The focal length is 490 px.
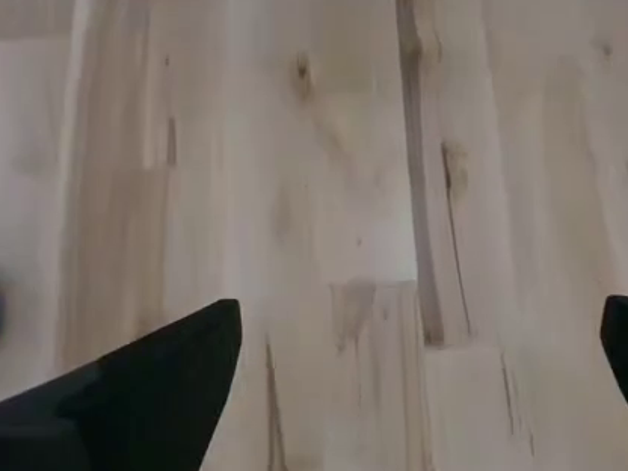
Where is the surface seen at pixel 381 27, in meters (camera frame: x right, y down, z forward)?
(0.035, -0.108, 0.251)

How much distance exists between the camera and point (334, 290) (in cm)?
22.6

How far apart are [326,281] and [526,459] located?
114 millimetres

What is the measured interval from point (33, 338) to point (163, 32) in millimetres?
169

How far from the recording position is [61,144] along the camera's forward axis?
270 mm

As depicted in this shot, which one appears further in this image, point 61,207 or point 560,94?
point 61,207

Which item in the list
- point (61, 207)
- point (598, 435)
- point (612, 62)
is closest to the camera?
point (598, 435)

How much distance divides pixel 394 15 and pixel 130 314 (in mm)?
199

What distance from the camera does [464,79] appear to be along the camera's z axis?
237 millimetres

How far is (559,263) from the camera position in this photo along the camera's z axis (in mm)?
209

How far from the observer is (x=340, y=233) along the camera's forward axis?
0.760 feet

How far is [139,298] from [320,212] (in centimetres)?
9.5

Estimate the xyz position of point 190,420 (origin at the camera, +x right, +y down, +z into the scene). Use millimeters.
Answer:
(-21, 32, 87)

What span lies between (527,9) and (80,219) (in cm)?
25.0

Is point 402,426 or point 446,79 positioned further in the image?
point 446,79

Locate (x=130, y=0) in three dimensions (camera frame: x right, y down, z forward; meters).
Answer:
(-0.101, -0.130, 0.283)

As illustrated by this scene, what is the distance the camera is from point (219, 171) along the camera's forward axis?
250mm

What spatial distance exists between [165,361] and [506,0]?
0.814 feet

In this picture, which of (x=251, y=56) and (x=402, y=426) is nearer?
(x=402, y=426)

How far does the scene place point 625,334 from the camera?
9.1 centimetres

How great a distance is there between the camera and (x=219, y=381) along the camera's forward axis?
0.322 ft

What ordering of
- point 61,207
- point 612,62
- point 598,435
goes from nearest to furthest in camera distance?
1. point 598,435
2. point 612,62
3. point 61,207

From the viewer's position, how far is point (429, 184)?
0.750 ft
